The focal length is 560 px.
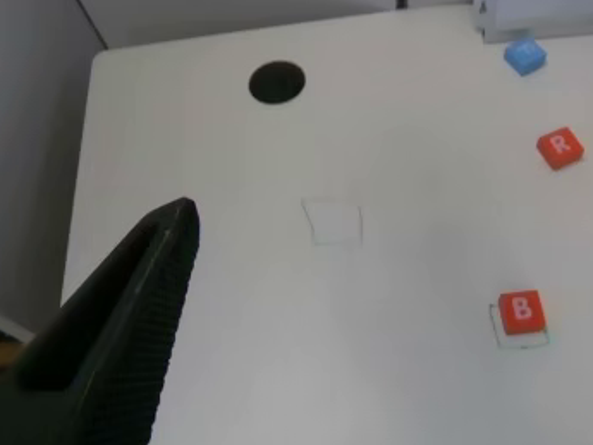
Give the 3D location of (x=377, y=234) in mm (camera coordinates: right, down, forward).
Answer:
(72, 11, 483)

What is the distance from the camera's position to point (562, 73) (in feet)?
1.752

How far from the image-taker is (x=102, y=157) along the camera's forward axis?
572 mm

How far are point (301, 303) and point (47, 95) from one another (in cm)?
39.6

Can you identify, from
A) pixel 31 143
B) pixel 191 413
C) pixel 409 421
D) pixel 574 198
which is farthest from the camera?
pixel 31 143

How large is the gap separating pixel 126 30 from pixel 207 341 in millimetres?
390

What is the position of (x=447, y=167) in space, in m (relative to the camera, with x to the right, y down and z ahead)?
(0.141, -0.051, 0.504)

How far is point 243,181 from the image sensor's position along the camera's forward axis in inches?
20.93

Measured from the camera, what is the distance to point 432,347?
0.428 meters

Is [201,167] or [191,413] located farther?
[201,167]

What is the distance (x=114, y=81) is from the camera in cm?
61.9

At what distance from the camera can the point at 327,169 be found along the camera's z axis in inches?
20.60

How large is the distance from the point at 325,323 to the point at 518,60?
1.060 feet

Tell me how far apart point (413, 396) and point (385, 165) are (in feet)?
0.695

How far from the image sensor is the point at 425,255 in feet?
1.528

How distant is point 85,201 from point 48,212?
0.421 ft

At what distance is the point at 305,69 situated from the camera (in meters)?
0.585

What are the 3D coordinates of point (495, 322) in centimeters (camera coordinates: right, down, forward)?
(16.0, 8.0, 42.9)

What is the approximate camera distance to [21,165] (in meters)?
0.612

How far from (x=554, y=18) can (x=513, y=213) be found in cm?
23.0

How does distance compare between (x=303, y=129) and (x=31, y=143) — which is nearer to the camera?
(x=303, y=129)

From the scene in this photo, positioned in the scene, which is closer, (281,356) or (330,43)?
(281,356)

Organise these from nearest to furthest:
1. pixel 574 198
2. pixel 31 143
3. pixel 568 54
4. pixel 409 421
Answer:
pixel 409 421, pixel 574 198, pixel 568 54, pixel 31 143
